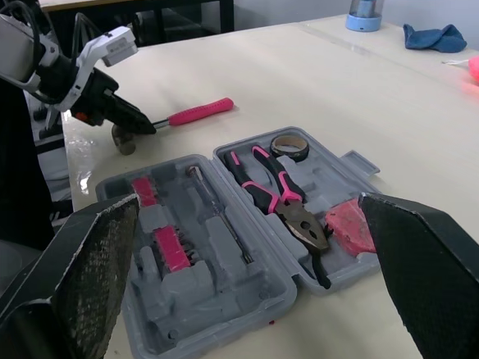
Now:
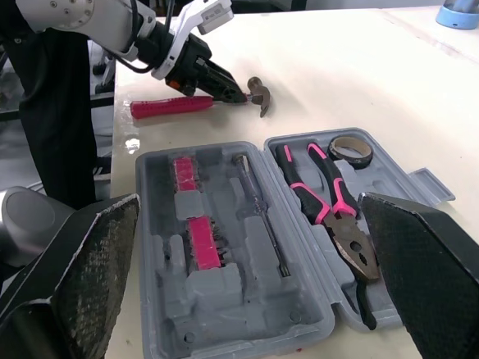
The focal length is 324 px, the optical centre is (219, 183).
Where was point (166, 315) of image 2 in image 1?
[148, 318]
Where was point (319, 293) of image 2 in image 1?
[280, 270]
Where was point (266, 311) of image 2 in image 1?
[238, 296]
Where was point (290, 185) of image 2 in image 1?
[241, 185]
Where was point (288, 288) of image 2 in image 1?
[253, 272]
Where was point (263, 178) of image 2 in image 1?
[216, 183]
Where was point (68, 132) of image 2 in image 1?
[19, 179]
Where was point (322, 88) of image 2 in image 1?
[257, 98]
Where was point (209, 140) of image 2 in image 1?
[162, 159]
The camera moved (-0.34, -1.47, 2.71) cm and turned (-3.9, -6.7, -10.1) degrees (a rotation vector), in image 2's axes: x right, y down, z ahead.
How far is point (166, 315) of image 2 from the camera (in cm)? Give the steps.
Match in image 1: (148, 318)
Lens distortion: small
Corrected for the turn = (148, 318) rotated by (3.9, 6.7, 10.1) degrees = (168, 280)
Parallax in y = 280 - 315 = -35 px
Pixels from centre = 280 - 183 = 97 px
Depth = (focal length * move down - pixels from centre * move ahead) / parallax = (324 * (-1.47) - 97 * 2.71) / (-35) = (-476.28 - 262.87) / (-35) = -739.15 / (-35) = 21.1 cm
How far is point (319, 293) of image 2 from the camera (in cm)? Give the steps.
Match in image 1: (280, 270)
Lens distortion: small
Corrected for the turn = (280, 270) rotated by (3.9, 6.7, 10.1) degrees = (304, 262)
Parallax in y = 262 - 293 = -31 px
Pixels from centre = 262 - 183 = 79 px
Depth = (focal length * move down - pixels from centre * move ahead) / parallax = (324 * (-1.47) - 79 * 2.71) / (-31) = (-476.28 - 214.09) / (-31) = -690.37 / (-31) = 22.3 cm
